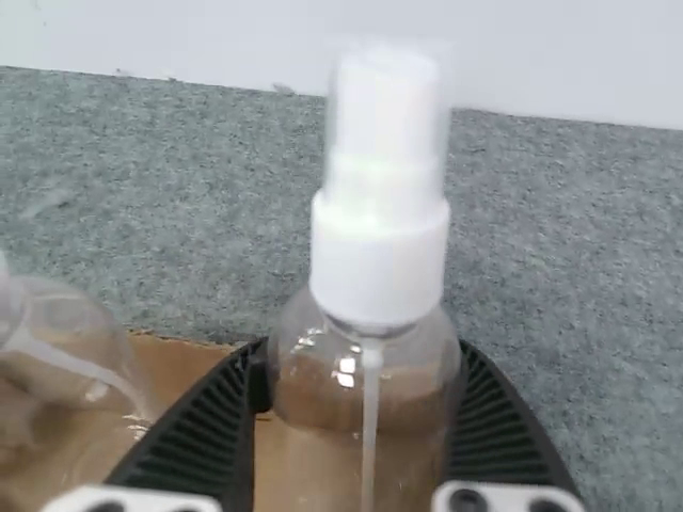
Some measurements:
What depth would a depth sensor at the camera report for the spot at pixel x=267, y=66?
Looks like 13.2 inches.
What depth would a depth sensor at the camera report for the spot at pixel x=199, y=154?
Looks like 11.6 inches.
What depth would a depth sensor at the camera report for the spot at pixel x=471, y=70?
Looks like 12.9 inches.
